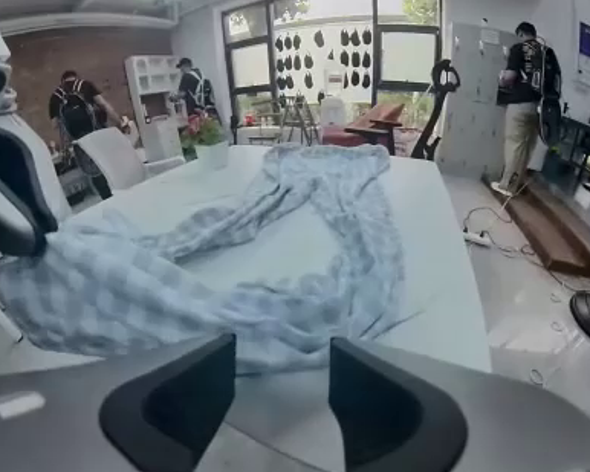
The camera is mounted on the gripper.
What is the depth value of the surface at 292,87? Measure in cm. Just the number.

345.6

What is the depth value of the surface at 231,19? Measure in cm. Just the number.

299.3

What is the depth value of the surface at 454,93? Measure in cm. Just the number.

211.9

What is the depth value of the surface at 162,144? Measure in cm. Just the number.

328.8

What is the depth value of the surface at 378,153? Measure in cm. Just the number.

54.3

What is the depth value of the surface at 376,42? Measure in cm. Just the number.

261.8

